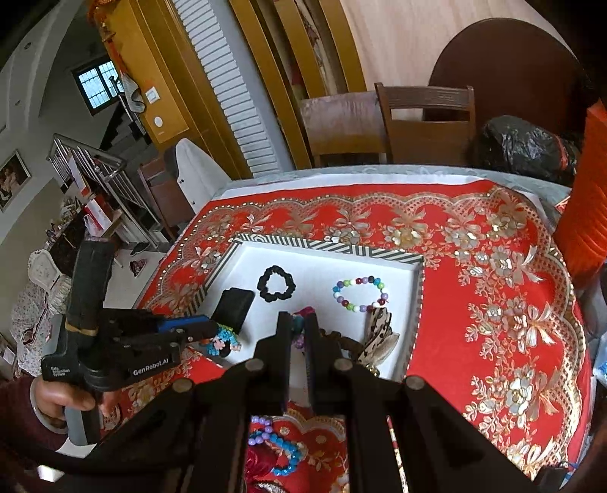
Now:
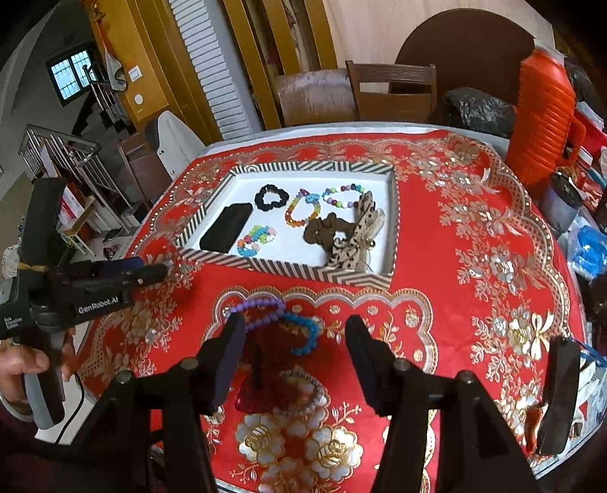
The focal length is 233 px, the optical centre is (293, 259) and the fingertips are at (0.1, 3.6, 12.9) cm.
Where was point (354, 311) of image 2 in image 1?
[340, 445]
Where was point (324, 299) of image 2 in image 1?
[312, 427]
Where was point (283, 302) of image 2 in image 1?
[271, 425]
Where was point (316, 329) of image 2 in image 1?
[298, 455]
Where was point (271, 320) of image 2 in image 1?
[256, 442]
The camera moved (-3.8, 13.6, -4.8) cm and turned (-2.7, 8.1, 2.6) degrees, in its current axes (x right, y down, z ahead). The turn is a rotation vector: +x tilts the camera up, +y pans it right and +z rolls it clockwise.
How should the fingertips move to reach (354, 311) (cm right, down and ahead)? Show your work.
In image 1: (340, 445)
Lens distortion: too large to triangulate
Depth by eye ≈ 25.8 cm
Right of the camera ≈ 7.1 cm
Down from the camera ≈ 6.1 cm
Offset = (right, down, depth) - fingertips = (7.1, 6.1, 25.8) - (0.1, 3.6, 12.9) = (7.0, 2.5, 12.9) cm
Between the fingers? no
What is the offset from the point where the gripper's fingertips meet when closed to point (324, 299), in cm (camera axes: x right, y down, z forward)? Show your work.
In image 1: (312, 427)
Lens distortion: too large to triangulate
Depth by eye ≈ 27.7 cm
Right of the camera ≈ 3.8 cm
Down from the camera ≈ 4.9 cm
Offset = (right, down, depth) - fingertips = (3.8, 4.9, 27.7) - (0.1, 3.6, 12.9) = (3.7, 1.3, 14.8) cm
Between the fingers? no
